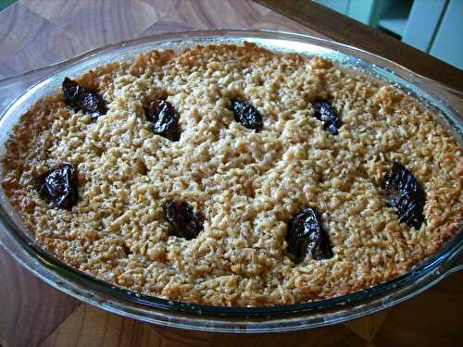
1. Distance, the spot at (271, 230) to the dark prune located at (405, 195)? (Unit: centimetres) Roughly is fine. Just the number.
8
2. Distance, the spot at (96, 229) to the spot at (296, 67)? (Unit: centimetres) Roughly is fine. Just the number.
17
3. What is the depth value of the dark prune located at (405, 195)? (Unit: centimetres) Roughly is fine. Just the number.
45
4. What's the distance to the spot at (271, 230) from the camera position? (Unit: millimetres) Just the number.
435
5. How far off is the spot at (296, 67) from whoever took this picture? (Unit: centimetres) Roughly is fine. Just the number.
51
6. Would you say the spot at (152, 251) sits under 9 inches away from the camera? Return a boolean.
false
